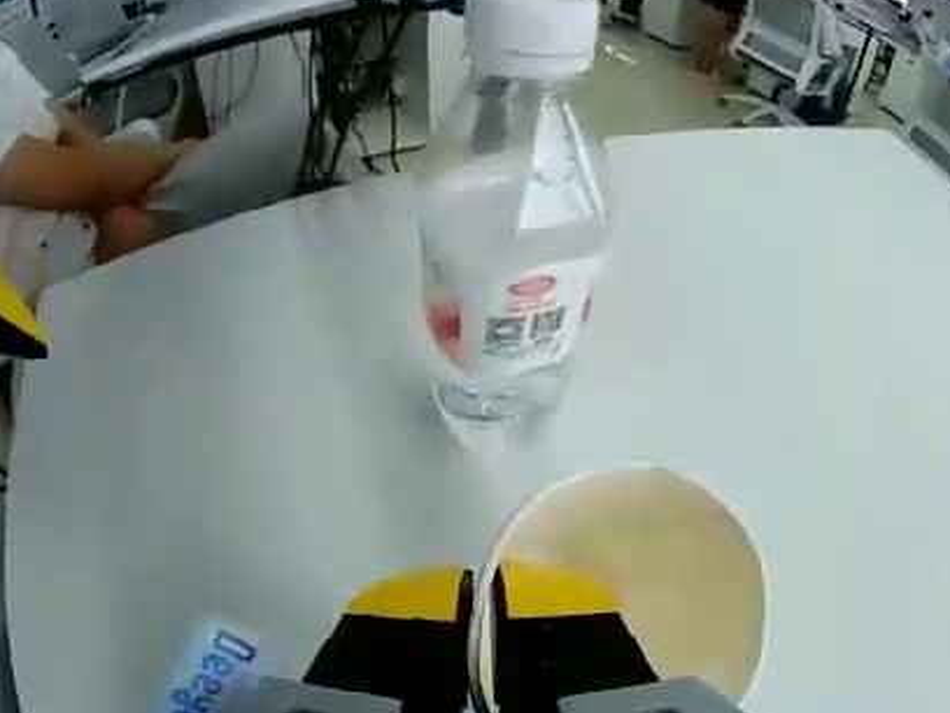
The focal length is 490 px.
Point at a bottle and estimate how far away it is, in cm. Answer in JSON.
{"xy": [506, 243], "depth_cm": 12.1}
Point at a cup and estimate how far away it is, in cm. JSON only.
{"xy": [660, 569], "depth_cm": 10.0}
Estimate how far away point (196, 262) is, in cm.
29.0
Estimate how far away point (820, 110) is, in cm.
208.6
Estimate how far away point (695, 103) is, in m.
2.35
